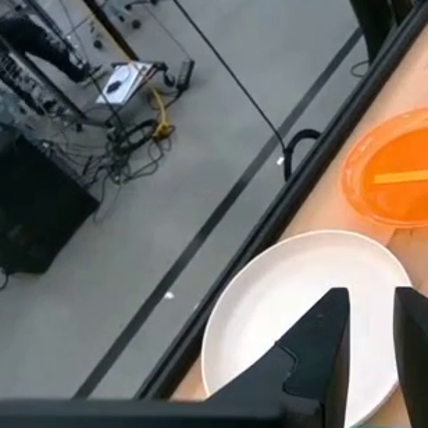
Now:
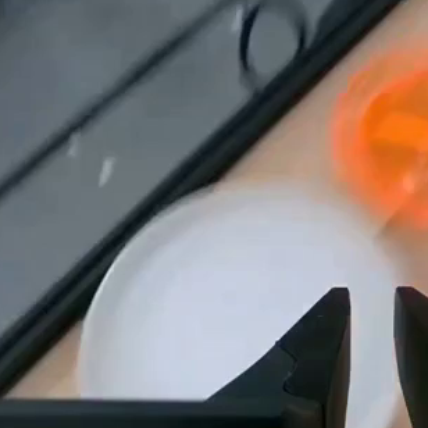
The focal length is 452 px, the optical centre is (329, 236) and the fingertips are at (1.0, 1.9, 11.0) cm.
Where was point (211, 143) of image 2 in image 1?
[262, 223]
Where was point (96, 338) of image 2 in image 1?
[211, 355]
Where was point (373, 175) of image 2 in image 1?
[375, 209]
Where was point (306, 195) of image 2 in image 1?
[331, 232]
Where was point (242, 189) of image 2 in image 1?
[289, 241]
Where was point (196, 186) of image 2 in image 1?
[257, 253]
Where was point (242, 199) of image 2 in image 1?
[289, 248]
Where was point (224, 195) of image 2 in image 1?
[277, 249]
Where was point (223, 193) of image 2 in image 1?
[276, 248]
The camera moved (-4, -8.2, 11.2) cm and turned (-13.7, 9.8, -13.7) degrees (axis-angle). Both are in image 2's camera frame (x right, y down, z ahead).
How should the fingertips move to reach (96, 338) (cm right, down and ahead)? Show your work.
Same point in image 1: (211, 355)
Lens distortion: small
Without the rotation = (211, 355) rotated by (13.7, -9.8, 13.7) degrees = (115, 207)
Shift in y = 207 - 338 = -131 px
Pixels from centre = 207 - 236 = -29 px
Depth = (focal length · move down - pixels from centre · move ahead) / shift = (452 · (-8.2) - (-29) · 11.2) / (-131) = (-3706.4 - (-324.8)) / (-131) = -3381.6 / (-131) = 25.8 cm
Right of the camera = (x - centre x) · depth / focal length = (96 - 329) · 25.8 / 452 = -13.3 cm
Down from the camera = (y - centre y) · depth / focal length = (338 - 236) · 25.8 / 452 = 5.8 cm
From the fingertips = (right, down, depth) - fingertips = (-13.3, 5.8, 25.8) - (1.0, 1.9, 11.0) = (-14.3, 3.9, 14.8) cm
Between the fingers? no
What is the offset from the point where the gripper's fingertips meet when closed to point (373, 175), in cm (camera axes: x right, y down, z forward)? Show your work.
Same point in image 1: (375, 209)
Lens distortion: small
Without the rotation = (375, 209) rotated by (13.7, -9.8, 13.7) degrees = (317, 101)
Shift in y = 101 - 175 = -74 px
Pixels from centre = 101 - 236 = -135 px
Depth = (focal length · move down - pixels from centre · move ahead) / shift = (452 · (-8.2) - (-135) · 11.2) / (-74) = (-3706.4 - (-1512)) / (-74) = -2194.4 / (-74) = 29.7 cm
Right of the camera = (x - centre x) · depth / focal length = (373 - 329) · 29.7 / 452 = 2.9 cm
Down from the camera = (y - centre y) · depth / focal length = (175 - 236) · 29.7 / 452 = -4.0 cm
From the fingertips = (right, down, depth) - fingertips = (2.9, -4.0, 29.7) - (1.0, 1.9, 11.0) = (1.9, -5.9, 18.7) cm
Between the fingers? no
